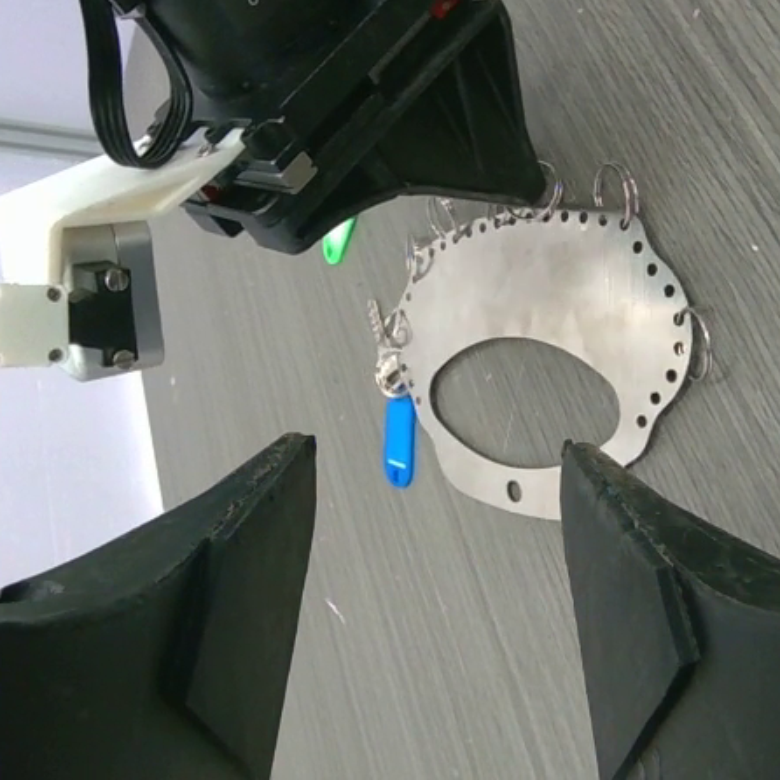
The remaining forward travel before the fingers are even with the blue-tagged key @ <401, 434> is 0.131 metres.
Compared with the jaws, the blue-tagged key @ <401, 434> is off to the left.
